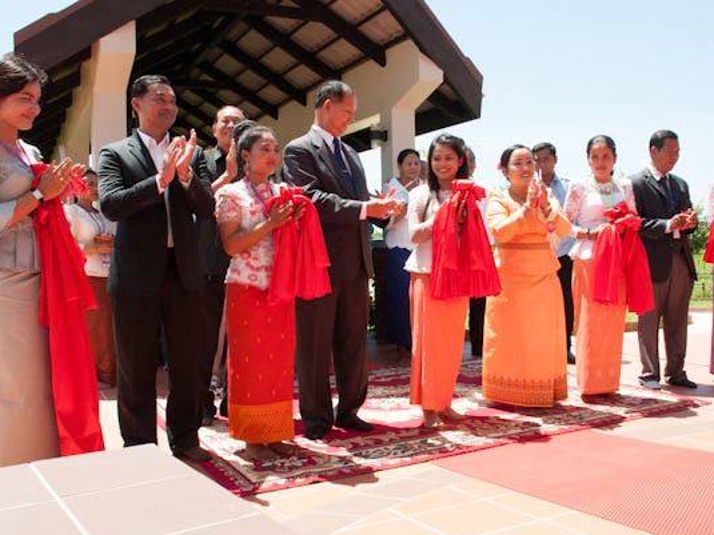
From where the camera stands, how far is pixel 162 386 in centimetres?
589

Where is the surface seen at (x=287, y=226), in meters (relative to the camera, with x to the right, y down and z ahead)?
(-0.34, -0.20, 3.54)

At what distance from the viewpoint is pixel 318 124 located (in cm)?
405

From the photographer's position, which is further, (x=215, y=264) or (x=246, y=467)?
(x=215, y=264)

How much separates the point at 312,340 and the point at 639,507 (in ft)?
5.93

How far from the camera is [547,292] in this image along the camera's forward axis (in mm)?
4487

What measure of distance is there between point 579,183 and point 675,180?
87 cm

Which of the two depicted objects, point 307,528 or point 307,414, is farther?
point 307,414

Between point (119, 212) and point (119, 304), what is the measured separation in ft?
1.32

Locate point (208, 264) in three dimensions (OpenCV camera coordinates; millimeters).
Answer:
(-879, -16, 4333)

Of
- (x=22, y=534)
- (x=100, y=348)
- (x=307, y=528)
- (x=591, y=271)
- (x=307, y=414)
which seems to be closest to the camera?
(x=22, y=534)

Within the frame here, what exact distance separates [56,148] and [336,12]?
8.53 m

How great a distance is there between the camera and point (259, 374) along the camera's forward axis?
11.5 feet

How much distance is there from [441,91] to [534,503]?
7.69 metres

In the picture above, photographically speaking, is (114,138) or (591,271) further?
(114,138)

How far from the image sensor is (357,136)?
1165 centimetres

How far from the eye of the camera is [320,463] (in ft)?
11.1

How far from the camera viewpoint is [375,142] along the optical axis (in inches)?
373

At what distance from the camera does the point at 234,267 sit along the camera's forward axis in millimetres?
3548

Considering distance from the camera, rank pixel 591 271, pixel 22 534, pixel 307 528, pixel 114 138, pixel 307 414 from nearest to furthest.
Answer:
1. pixel 22 534
2. pixel 307 528
3. pixel 307 414
4. pixel 591 271
5. pixel 114 138

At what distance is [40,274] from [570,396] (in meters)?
3.58

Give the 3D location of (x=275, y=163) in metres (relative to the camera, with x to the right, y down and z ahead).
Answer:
(-0.40, -0.51, 3.59)

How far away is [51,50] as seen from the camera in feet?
20.6
